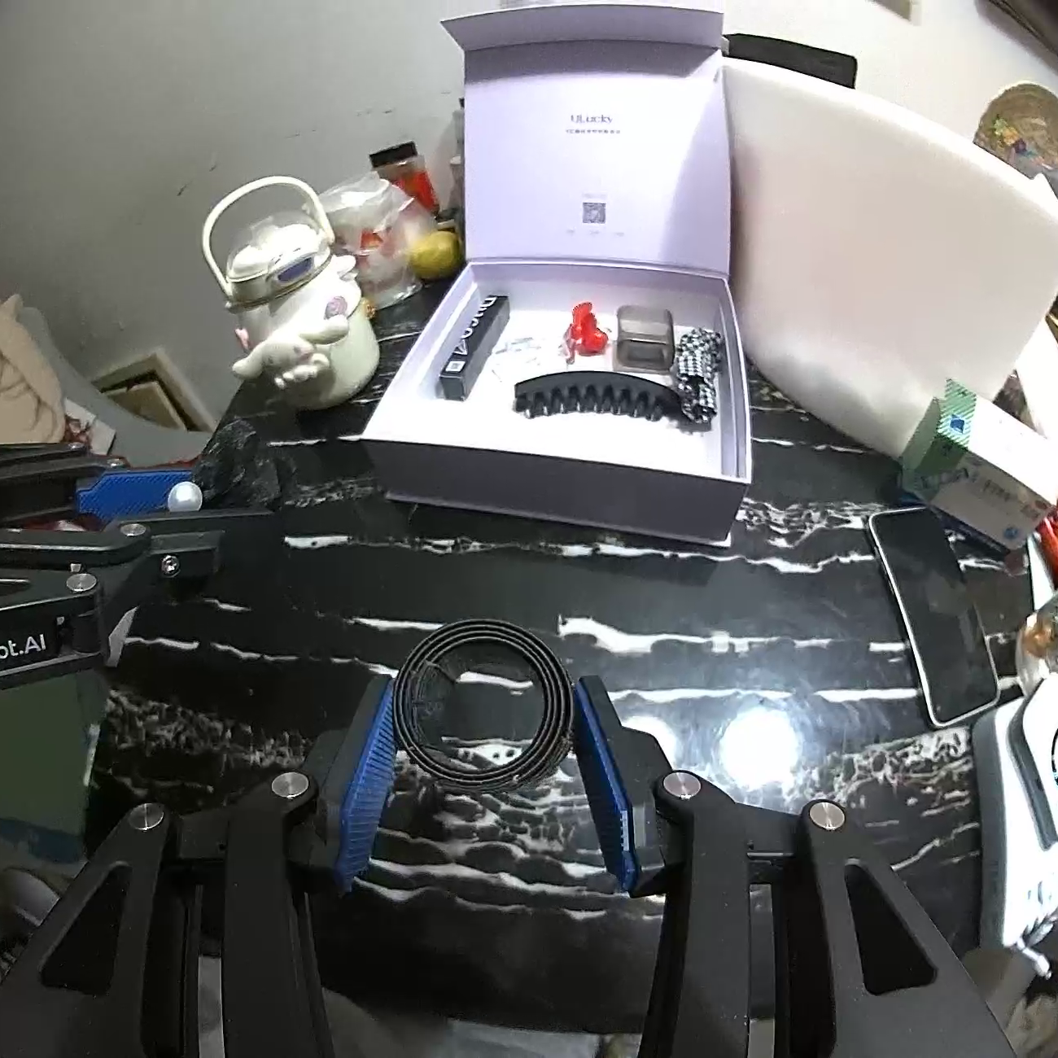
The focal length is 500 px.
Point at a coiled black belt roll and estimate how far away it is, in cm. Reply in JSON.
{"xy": [548, 747], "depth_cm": 10.1}
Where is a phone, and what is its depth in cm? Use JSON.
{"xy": [905, 538], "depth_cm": 24.4}
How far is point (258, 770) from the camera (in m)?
0.253
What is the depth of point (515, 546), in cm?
30.1
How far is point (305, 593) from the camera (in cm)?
31.0
